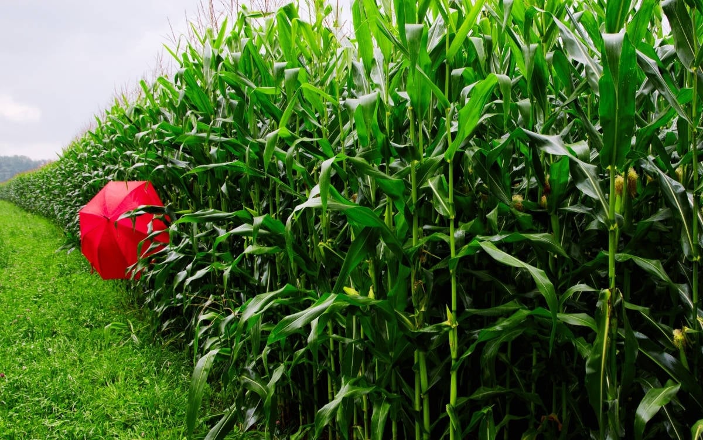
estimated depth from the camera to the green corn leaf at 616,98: 7 ft
